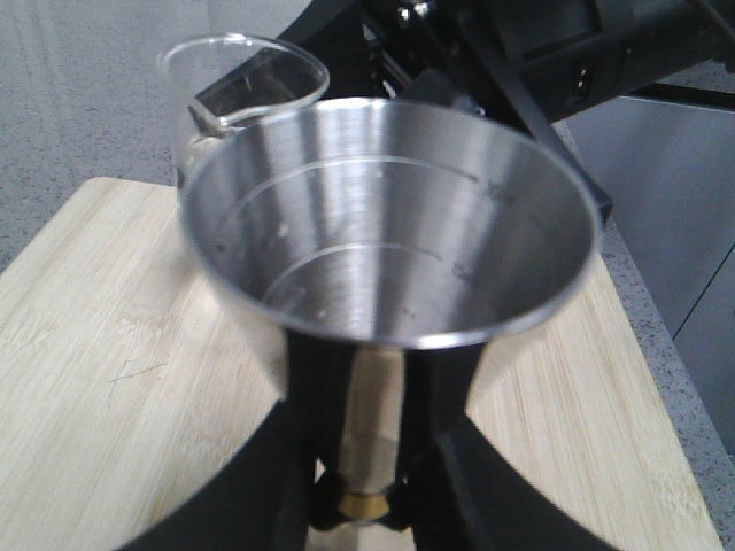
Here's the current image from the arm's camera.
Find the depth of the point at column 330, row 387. about 2.7 in
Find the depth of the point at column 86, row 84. about 17.3 in
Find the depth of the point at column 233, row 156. about 3.5 in
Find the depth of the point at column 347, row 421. about 3.0 in
